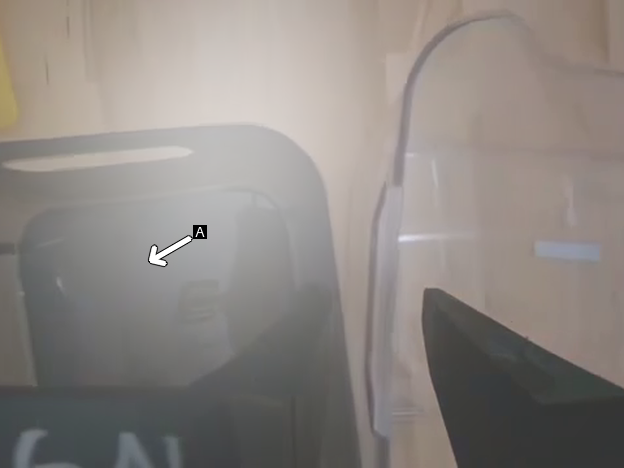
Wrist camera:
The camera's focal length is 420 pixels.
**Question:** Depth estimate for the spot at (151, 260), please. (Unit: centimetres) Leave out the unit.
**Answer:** 20.2

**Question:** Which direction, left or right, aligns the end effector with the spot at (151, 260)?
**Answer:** left

